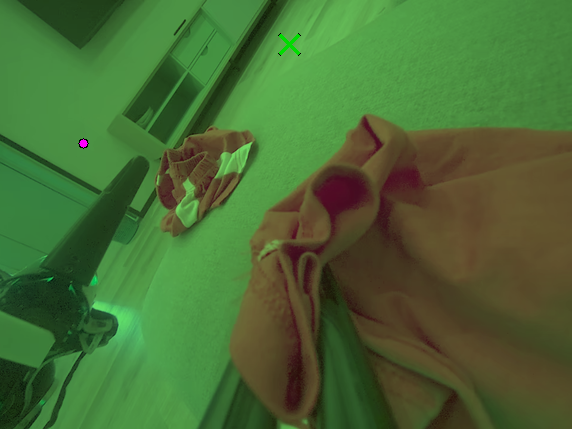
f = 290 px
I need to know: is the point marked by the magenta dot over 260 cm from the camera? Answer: No.
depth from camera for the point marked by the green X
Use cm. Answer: 194.2 cm.
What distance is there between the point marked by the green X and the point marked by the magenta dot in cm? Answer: 153.3 cm.
